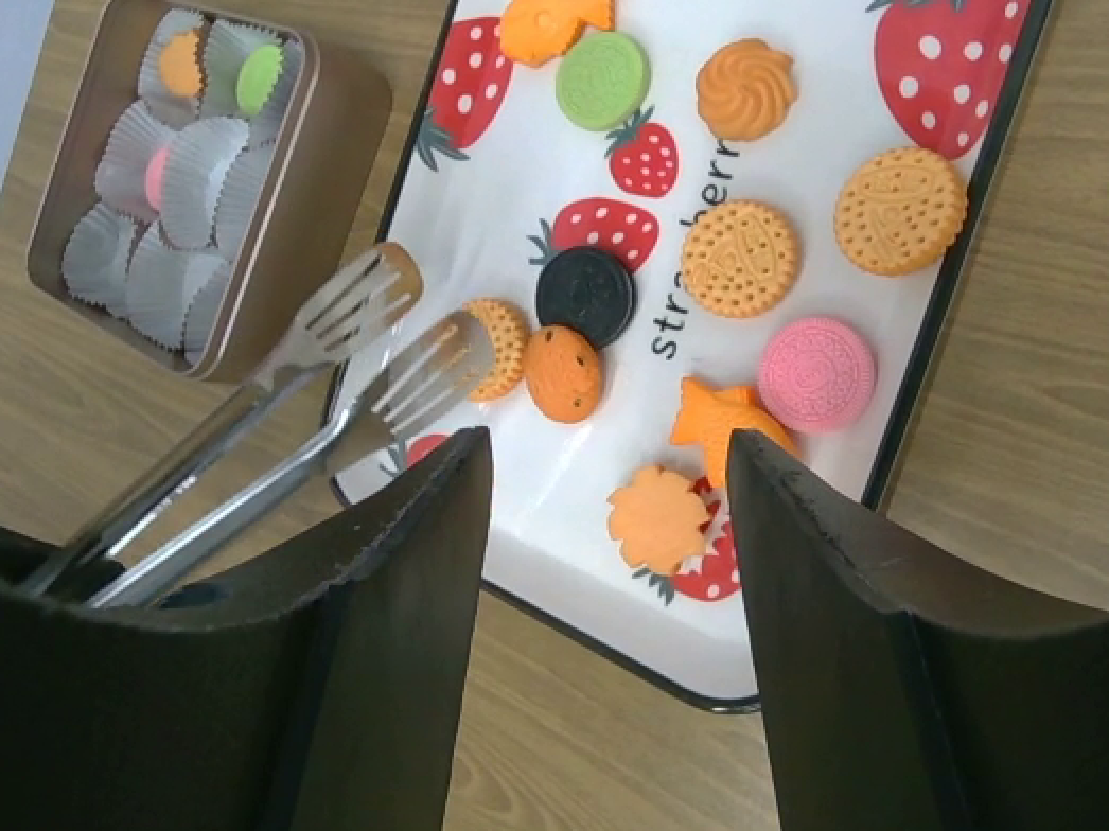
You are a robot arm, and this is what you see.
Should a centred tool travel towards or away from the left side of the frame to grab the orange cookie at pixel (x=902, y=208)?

away from

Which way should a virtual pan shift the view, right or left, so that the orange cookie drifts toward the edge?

left

